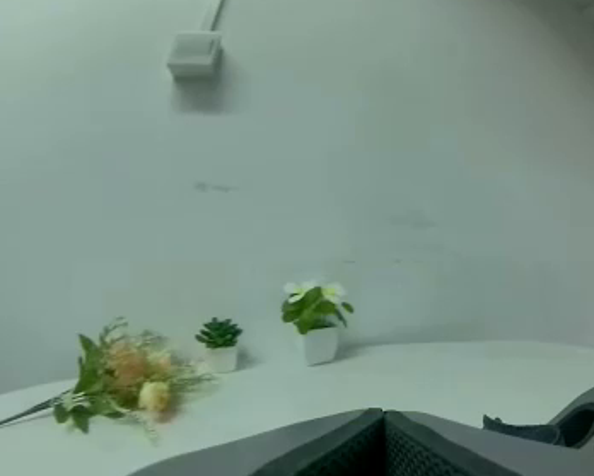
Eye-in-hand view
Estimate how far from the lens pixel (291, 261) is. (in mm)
~498 millimetres
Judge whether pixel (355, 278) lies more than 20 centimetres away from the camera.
Yes
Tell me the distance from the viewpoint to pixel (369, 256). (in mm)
~512 millimetres
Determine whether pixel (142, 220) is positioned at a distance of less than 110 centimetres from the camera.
Yes
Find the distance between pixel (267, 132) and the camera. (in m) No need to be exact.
~0.51 metres
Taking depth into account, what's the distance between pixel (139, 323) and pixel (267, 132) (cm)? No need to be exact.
~43 centimetres
